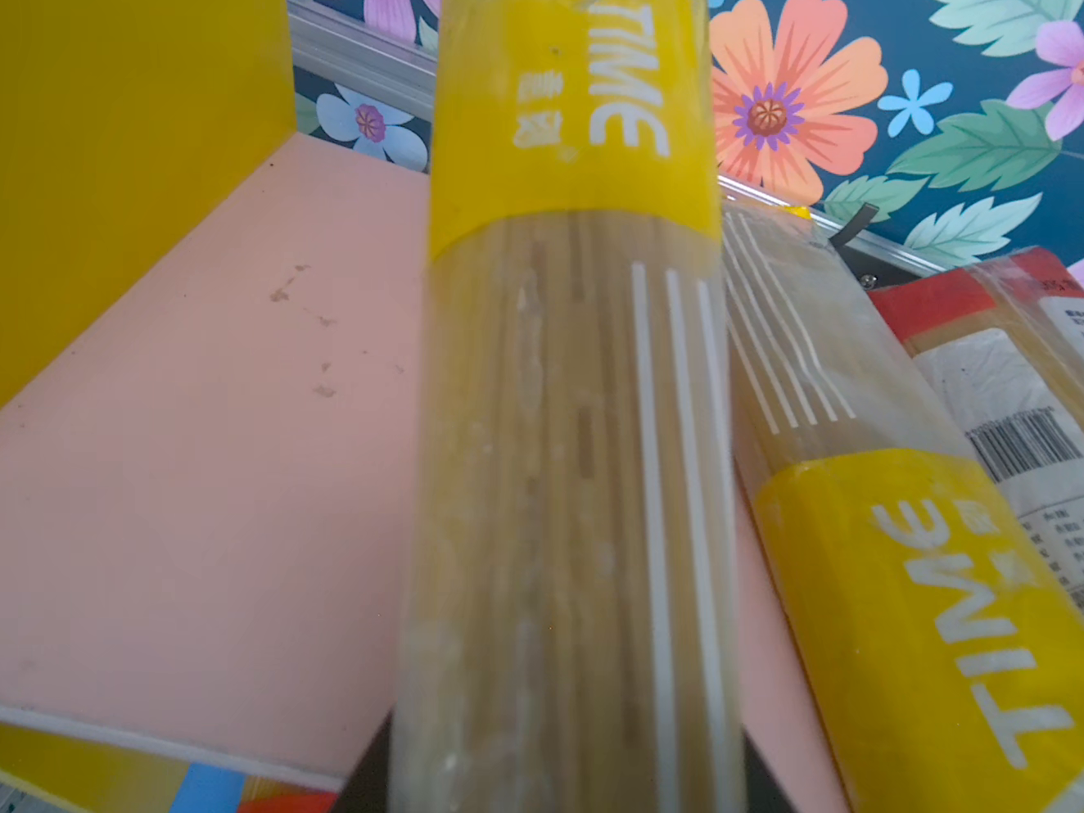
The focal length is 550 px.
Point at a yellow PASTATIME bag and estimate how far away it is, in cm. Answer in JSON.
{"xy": [995, 736], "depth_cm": 10.5}
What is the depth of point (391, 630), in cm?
11.9
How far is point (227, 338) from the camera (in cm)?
15.7
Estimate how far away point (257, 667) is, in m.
0.109
